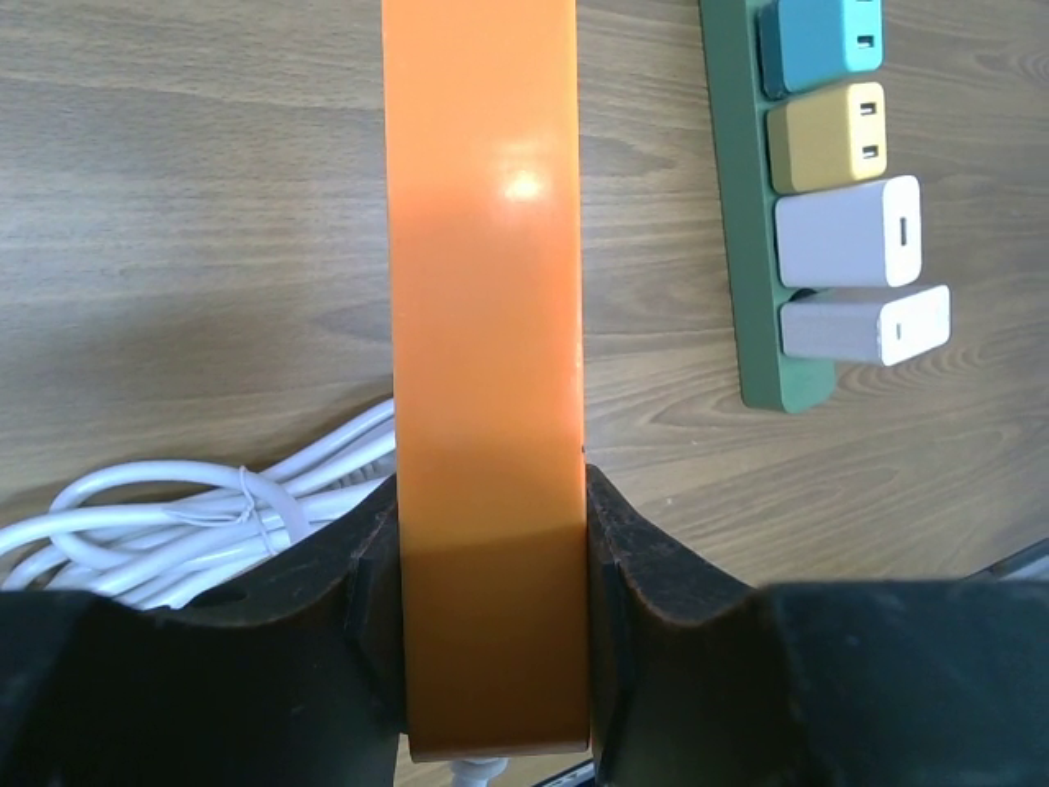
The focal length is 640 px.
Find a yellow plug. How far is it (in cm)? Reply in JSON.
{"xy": [828, 131], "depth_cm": 27.9}
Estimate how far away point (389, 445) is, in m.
0.257
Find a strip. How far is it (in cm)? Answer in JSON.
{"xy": [482, 105], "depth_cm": 9.8}
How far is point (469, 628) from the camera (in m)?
0.105
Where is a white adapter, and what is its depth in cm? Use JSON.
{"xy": [854, 236], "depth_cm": 28.3}
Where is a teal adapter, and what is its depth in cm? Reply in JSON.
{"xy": [817, 41], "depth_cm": 27.2}
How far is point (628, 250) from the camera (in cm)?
31.5
